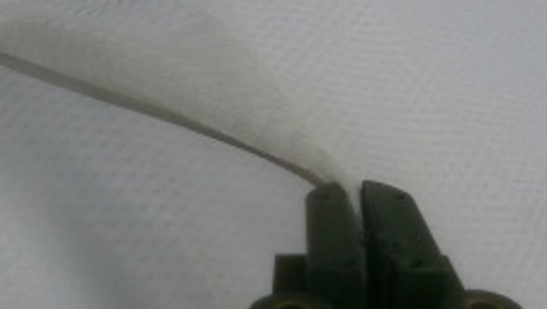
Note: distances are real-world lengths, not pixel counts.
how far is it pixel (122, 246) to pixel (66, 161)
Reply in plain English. My estimate is 0.041 m.
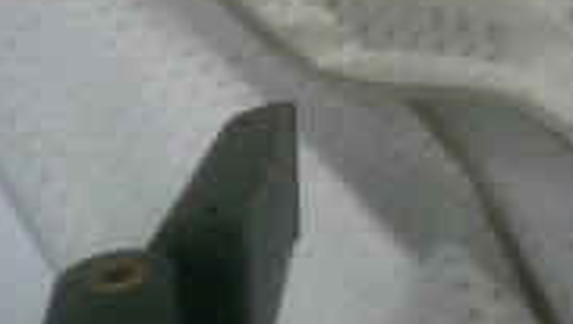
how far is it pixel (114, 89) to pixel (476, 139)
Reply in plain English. My estimate is 0.101 m.
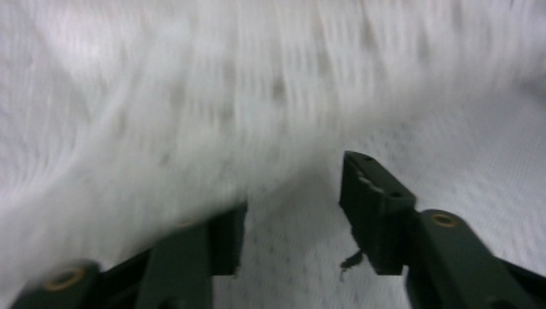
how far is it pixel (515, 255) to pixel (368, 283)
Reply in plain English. My estimate is 0.058 m.
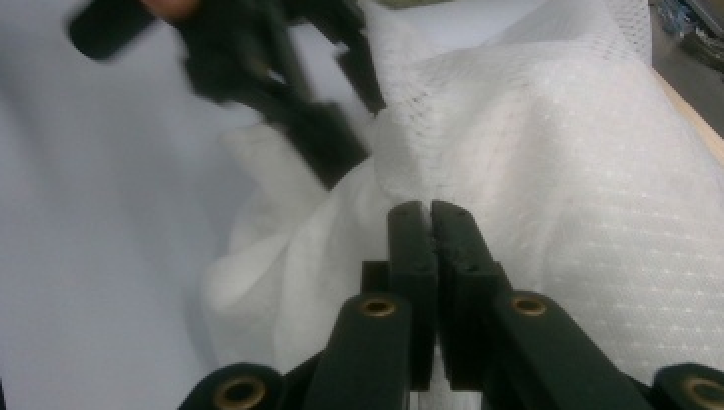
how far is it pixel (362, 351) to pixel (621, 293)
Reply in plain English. My estimate is 0.113 m.
